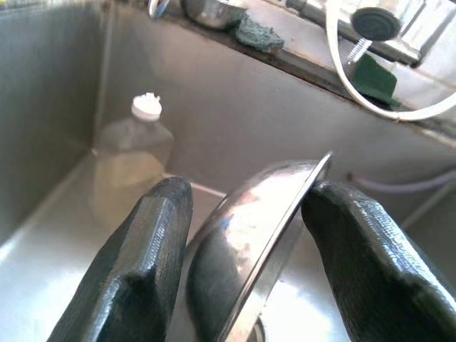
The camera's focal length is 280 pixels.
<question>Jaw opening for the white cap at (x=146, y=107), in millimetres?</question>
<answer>Approximately 29 mm.</answer>
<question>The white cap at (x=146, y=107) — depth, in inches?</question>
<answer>It's 11.2 in away.</answer>
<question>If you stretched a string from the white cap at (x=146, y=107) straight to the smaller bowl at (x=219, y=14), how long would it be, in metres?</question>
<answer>Roughly 0.143 m in a straight line.</answer>
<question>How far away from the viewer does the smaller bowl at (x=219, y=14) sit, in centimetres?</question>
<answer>The smaller bowl at (x=219, y=14) sits about 32.5 cm away.</answer>
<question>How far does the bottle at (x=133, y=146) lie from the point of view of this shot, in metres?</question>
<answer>The bottle at (x=133, y=146) sits about 0.298 m away.</answer>
